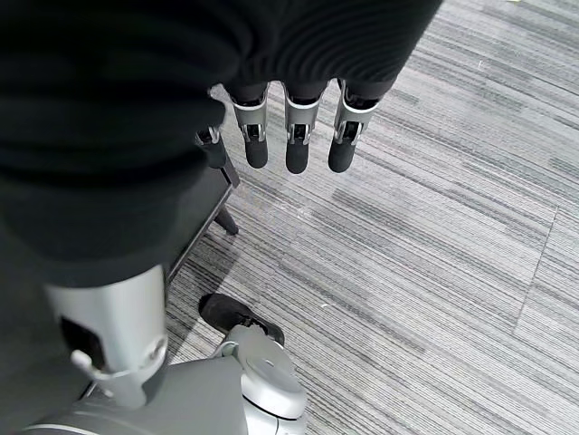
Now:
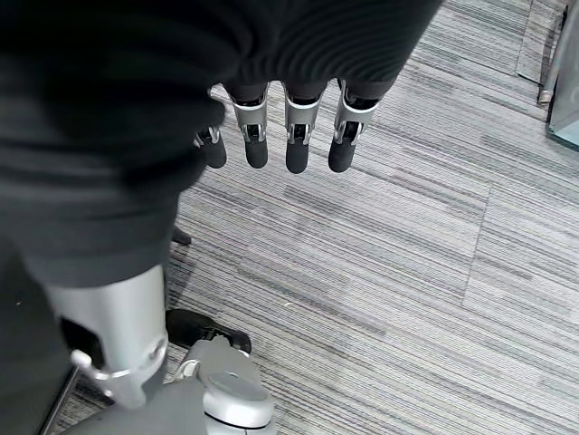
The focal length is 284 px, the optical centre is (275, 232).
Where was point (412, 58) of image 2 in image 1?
[479, 73]
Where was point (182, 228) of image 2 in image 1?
[232, 218]
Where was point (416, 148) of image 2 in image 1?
[477, 163]
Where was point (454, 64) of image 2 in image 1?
[525, 83]
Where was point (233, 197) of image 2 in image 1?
[282, 194]
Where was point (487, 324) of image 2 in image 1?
[538, 358]
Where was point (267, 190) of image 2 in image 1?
[316, 191]
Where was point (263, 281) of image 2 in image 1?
[302, 279]
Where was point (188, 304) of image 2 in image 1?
[228, 291]
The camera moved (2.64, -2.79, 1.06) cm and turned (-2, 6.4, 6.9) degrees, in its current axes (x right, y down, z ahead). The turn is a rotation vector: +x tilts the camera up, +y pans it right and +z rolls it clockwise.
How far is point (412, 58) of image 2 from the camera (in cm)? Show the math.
In image 1: (479, 73)
Lens distortion: small
Without the rotation = (479, 73) rotated by (2, -6.4, -6.9) degrees = (418, 50)
Disparity in y = 50 - 58 = -8 px, too small to triangulate
Estimated depth ≈ 73.1 cm
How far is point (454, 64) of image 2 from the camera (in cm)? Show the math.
In image 1: (525, 83)
Lens distortion: small
Without the rotation = (525, 83) rotated by (2, -6.4, -6.9) degrees = (459, 58)
Disparity in y = 58 - 64 = -6 px, too small to triangulate
Estimated depth ≈ 72.7 cm
